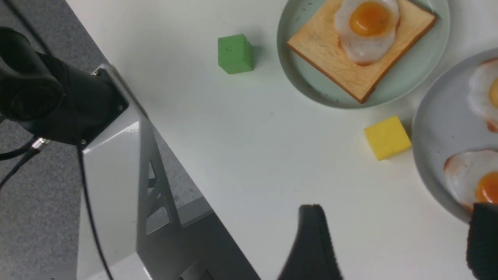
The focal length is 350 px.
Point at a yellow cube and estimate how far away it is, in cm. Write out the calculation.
Pixel: (386, 135)
Opposite edges: (380, 122), (395, 155)
Span in pixels = √((395 − 380)² + (155 − 122)²) = 36 px
True span ≈ 3.6 cm
Depth = focal length × true span / span in pixels = 350 × 3.6 / 36 = 35.0 cm
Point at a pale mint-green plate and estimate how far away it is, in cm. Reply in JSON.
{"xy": [412, 69], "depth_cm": 38.8}
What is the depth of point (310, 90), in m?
0.420
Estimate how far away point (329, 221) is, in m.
0.394
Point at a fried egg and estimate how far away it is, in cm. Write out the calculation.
Pixel: (367, 18)
Opposite edges: (337, 32), (395, 32)
Span in pixels = 395 − 337 = 58 px
True span ≈ 6.1 cm
Depth = focal length × true span / span in pixels = 350 × 6.1 / 58 = 36.8 cm
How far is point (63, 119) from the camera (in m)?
0.446
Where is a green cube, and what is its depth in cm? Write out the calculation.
Pixel: (235, 63)
Opposite edges: (233, 35), (236, 73)
Span in pixels = √((236 − 233)² + (73 − 35)²) = 38 px
True span ≈ 4.6 cm
Depth = focal length × true span / span in pixels = 350 × 4.6 / 38 = 42.4 cm
